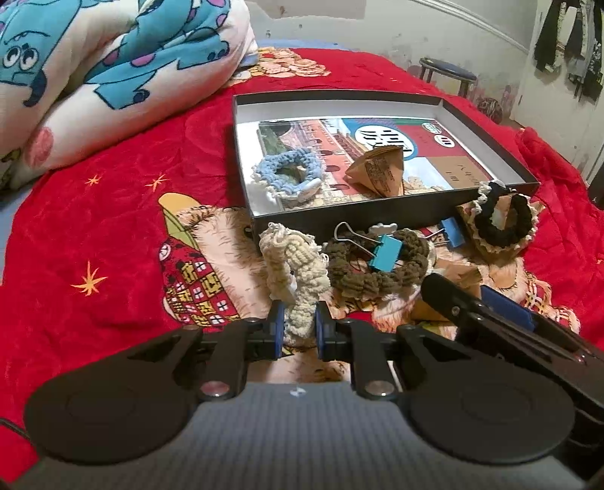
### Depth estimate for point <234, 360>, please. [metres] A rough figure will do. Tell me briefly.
Close to 0.07 m.

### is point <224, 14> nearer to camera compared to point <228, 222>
Nope.

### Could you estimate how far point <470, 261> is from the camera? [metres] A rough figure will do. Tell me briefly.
0.21 m or so.

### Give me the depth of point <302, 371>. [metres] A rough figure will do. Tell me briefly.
That's 0.14 m.

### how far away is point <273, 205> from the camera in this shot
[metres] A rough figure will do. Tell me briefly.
I'd estimate 0.23 m.

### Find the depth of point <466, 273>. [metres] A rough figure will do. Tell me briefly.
The camera is 0.15 m from point <466, 273>.

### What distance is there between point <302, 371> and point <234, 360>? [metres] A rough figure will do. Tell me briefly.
Close to 0.08 m.

